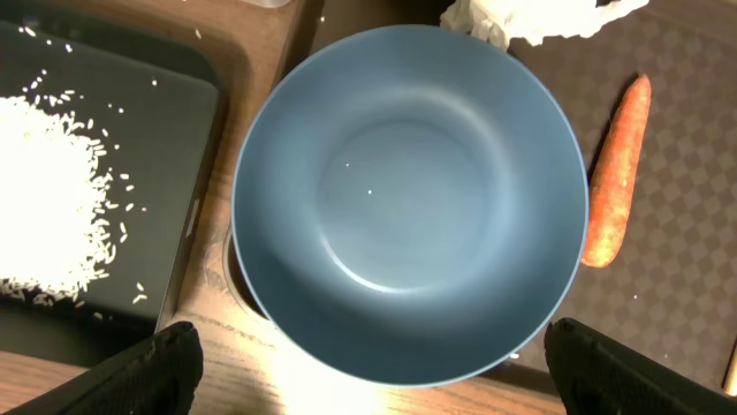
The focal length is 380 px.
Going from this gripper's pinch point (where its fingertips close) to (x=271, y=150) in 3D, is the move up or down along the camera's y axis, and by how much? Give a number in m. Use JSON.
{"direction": "up", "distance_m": 0.066}

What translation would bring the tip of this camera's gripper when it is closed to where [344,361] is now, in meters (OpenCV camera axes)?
(-0.014, 0.054, 0.118)

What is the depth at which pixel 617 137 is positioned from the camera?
0.249 meters

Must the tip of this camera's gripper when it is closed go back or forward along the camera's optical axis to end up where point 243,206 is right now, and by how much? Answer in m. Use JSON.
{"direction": "forward", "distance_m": 0.108}

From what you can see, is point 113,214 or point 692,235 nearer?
point 113,214

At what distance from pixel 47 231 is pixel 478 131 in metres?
0.282

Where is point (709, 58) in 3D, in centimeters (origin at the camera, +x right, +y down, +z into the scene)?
(24.8, -11.0, 27.2)

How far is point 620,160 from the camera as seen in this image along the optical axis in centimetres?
24.5

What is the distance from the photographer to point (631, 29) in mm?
265

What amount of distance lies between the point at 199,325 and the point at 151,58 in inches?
6.83

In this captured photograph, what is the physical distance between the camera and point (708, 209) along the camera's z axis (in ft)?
0.911

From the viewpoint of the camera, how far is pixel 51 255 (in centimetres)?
23.3

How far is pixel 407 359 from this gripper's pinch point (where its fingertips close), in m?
0.144

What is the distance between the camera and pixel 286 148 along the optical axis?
0.222m

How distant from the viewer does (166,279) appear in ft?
0.789

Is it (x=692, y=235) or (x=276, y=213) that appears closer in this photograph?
(x=276, y=213)

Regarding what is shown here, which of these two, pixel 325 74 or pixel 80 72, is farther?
pixel 80 72

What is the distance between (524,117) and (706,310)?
0.217m

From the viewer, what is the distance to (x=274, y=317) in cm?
20.4

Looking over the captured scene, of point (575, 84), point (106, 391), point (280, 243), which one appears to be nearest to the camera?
point (106, 391)

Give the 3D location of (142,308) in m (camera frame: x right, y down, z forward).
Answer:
(-0.148, 0.065, 0.239)

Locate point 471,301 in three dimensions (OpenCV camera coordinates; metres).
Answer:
(0.066, 0.062, 0.247)

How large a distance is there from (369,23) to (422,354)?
0.215 metres

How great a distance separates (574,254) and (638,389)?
165 millimetres

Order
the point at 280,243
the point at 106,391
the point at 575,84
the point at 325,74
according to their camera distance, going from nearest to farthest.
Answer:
1. the point at 106,391
2. the point at 325,74
3. the point at 280,243
4. the point at 575,84

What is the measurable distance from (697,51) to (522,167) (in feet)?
0.556

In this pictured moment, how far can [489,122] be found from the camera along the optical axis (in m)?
0.242
